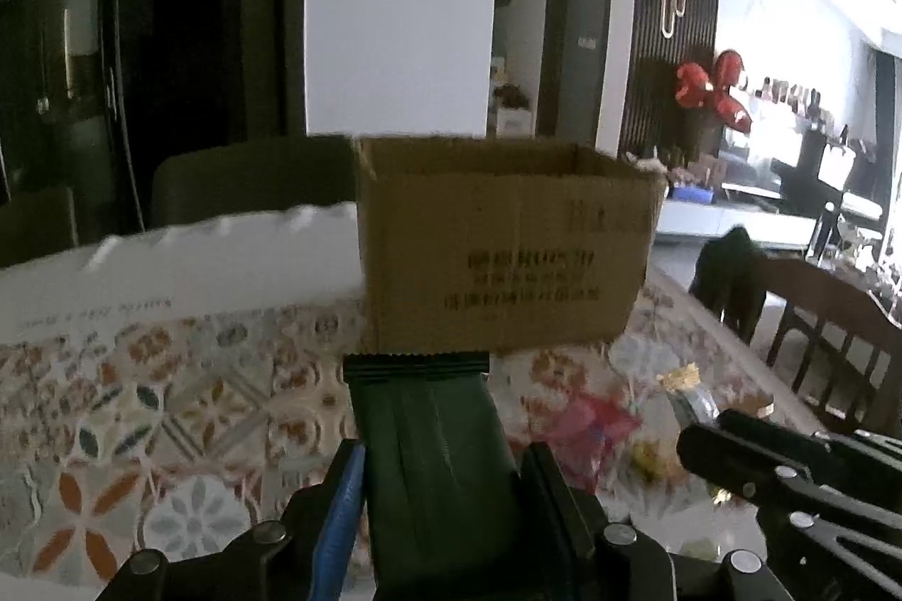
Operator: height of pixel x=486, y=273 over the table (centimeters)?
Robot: Approximately 7.8 centimeters.
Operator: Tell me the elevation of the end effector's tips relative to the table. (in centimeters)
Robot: Approximately 11.8 centimeters.
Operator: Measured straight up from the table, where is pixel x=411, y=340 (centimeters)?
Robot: Approximately 2.3 centimeters.
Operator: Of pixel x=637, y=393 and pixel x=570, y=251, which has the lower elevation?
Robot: Pixel x=637, y=393.
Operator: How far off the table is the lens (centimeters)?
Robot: Approximately 22.4 centimeters.
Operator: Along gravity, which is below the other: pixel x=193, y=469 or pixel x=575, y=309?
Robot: Pixel x=193, y=469.
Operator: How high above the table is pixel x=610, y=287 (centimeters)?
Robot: Approximately 5.9 centimeters.
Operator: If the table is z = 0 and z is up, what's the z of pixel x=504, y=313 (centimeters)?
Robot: Approximately 4.1 centimeters.
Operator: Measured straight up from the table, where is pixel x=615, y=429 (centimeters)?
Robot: Approximately 2.2 centimeters.
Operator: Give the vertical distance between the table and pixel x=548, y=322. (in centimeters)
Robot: Approximately 2.7 centimeters.
